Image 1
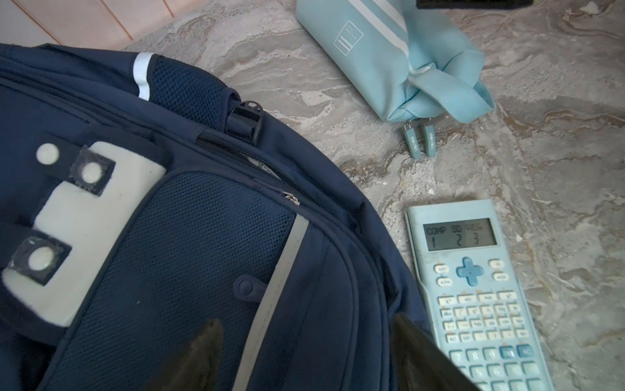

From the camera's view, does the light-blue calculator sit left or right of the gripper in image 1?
right

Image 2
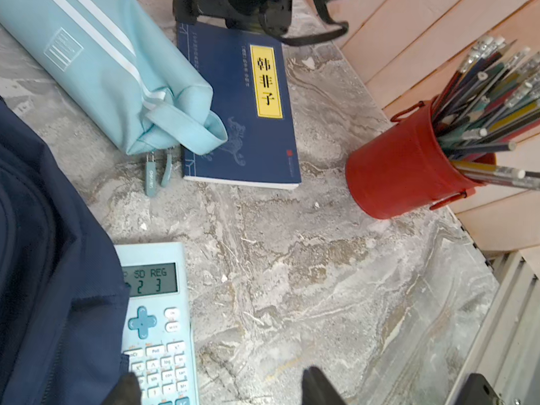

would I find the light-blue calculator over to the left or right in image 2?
left

